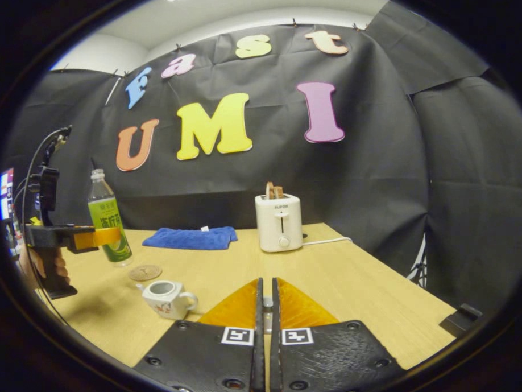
Prompt: For my lab report, what is the width of the white toaster?
Response: 12.4 cm.

Prompt: Estimate the camera's range to the blue cloth.
Response: 66.2 cm.

Prompt: What is the Euclidean distance between the blue cloth at 214,239 and the white toaster at 277,210?
Response: 29.4 cm.

Prompt: How far does the white toaster lie from the point of view of this shot?
Response: 50.8 cm.

